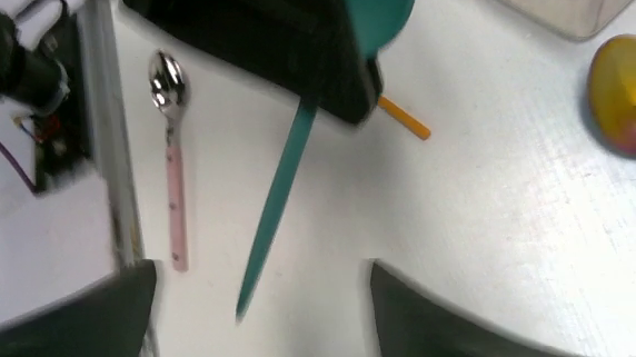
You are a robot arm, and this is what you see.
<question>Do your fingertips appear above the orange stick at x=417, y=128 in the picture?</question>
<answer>No.</answer>
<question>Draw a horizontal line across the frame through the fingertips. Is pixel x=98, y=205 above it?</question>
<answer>Yes.</answer>
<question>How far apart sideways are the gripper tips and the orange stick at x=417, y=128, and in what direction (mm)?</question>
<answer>Roughly 99 millimetres right.</answer>
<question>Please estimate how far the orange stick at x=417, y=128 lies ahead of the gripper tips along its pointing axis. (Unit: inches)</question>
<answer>That'd be 6.2 inches.</answer>
